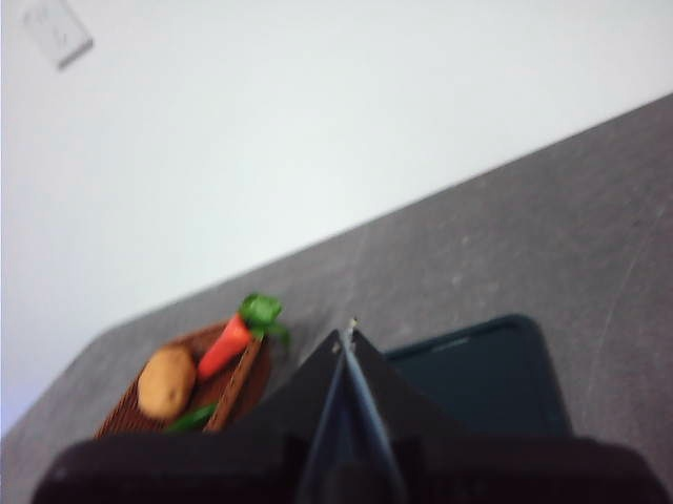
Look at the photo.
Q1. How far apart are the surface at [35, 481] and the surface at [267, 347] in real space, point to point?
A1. 0.395 metres

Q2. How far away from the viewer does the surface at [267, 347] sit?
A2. 0.557 metres

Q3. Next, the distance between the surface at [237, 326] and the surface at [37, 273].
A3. 0.647 metres

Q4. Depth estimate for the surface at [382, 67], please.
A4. 0.689 metres

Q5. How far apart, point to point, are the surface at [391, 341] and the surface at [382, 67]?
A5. 0.406 metres

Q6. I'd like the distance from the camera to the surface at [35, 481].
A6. 0.641 metres

